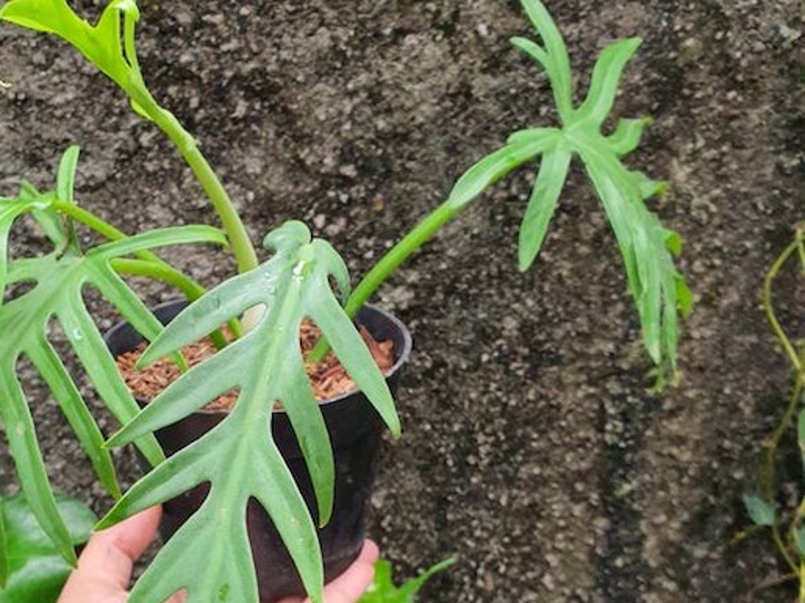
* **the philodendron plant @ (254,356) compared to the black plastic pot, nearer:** The philodendron plant.
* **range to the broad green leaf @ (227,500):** 48 cm.
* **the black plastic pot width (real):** 13 cm.
